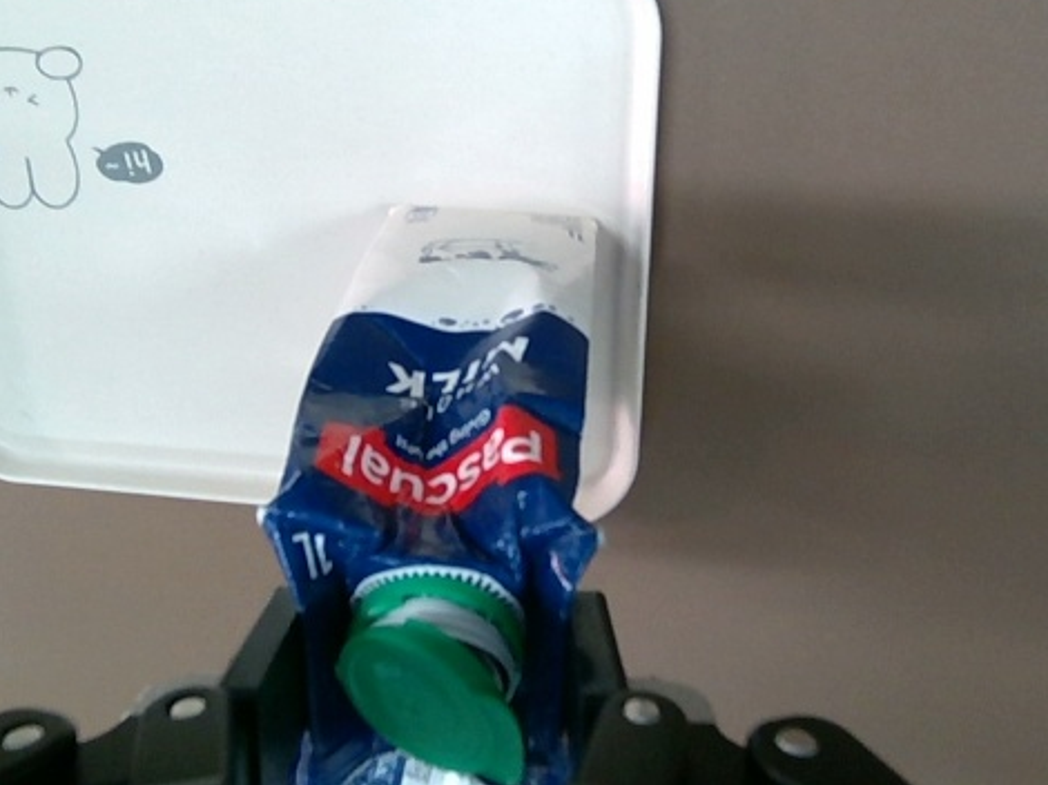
The tray is at a depth of 13.0 inches.
The real-world width of the green cap is close to 1.0 inches.
The picture puts the green cap at a depth of 4.8 inches.
